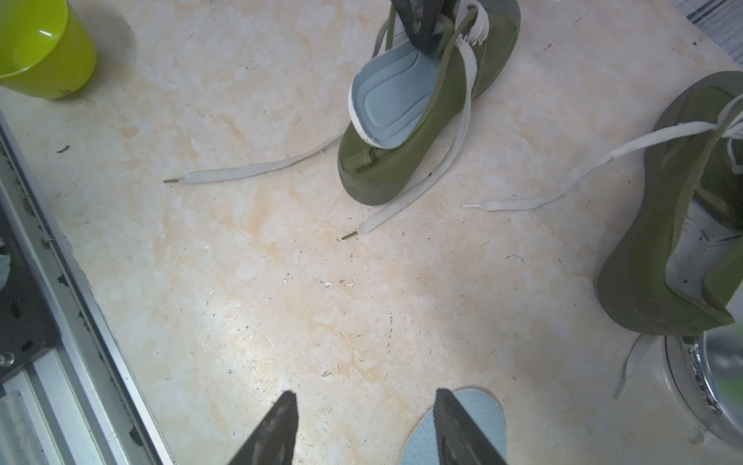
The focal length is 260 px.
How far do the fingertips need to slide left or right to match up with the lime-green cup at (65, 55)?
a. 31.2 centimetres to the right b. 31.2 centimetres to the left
b. 31.2 centimetres to the left

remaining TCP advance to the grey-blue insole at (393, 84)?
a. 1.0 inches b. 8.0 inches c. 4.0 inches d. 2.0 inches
b. 8.0 inches

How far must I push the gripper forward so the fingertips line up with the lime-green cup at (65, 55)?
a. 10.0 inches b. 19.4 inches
a. 10.0 inches

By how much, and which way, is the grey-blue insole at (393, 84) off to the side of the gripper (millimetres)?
20 millimetres to the right

